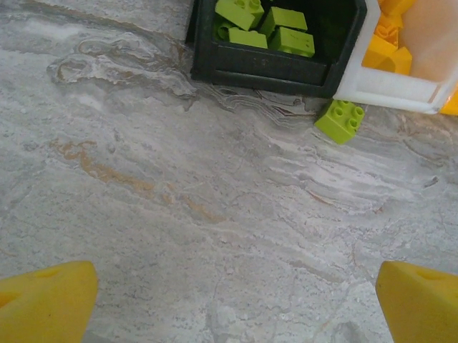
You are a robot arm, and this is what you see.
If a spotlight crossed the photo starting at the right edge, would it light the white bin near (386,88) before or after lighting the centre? before
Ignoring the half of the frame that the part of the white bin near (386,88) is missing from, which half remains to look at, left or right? right
